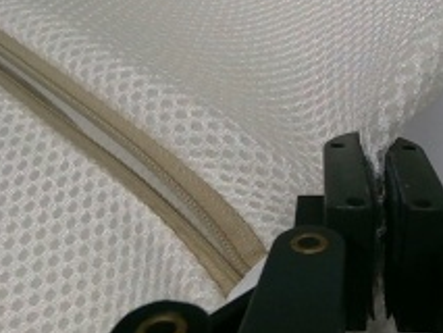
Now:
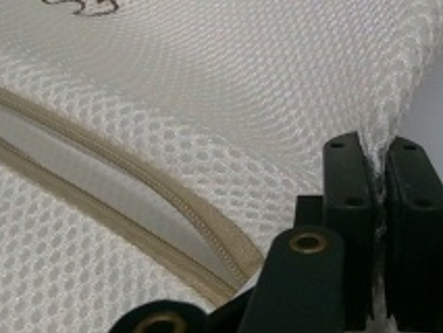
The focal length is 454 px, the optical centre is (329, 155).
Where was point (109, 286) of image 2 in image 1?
hidden
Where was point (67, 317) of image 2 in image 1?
out of view
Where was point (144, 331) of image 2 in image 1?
on the gripper
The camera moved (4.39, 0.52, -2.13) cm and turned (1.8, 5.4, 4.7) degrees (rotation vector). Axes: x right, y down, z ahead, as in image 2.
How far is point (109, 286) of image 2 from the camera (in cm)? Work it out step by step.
Same point in image 1: hidden, so can't triangulate
Depth ≈ 9.9 cm
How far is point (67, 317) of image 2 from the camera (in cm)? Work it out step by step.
Same point in image 1: out of view, so can't triangulate
Depth ≈ 9.6 cm
